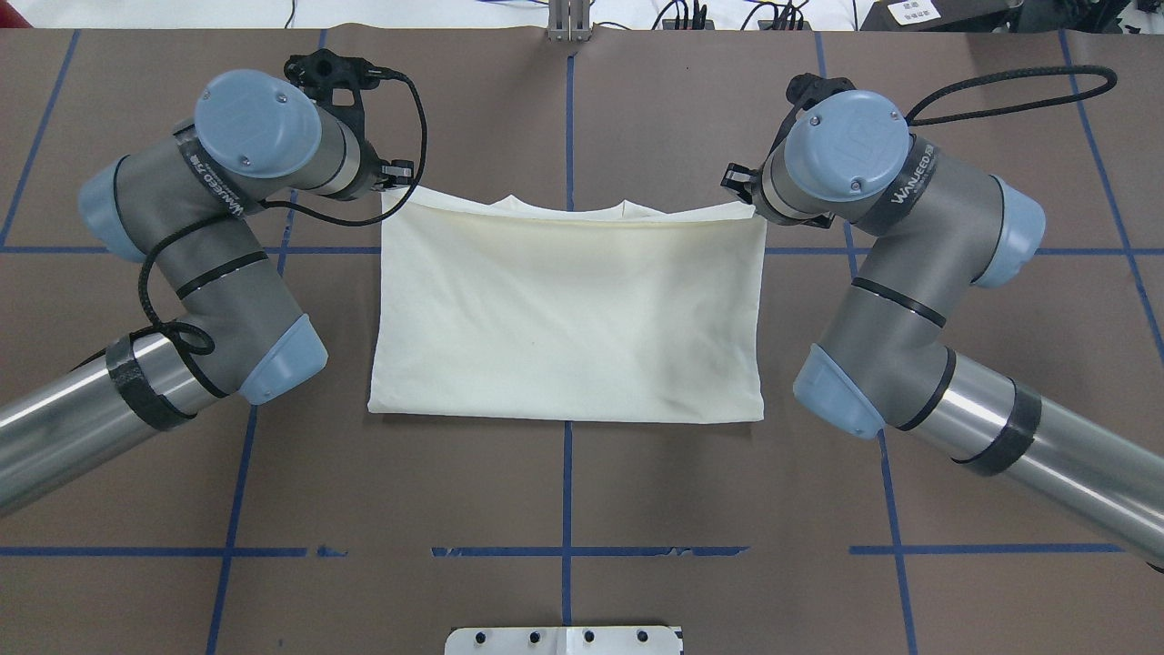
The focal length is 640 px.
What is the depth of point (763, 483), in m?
0.789
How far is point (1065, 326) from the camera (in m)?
0.864
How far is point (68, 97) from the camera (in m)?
0.982
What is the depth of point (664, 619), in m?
0.732
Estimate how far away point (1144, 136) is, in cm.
97.5
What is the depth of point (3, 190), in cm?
91.3
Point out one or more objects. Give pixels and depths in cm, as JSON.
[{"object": "aluminium frame post", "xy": [568, 20], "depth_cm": 99.1}]
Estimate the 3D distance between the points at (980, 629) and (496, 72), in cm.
100.4
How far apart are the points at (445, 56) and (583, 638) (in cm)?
87.0
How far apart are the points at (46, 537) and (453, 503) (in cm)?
47.5
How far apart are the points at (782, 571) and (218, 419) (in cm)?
72.2
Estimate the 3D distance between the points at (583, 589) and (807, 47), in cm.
88.9
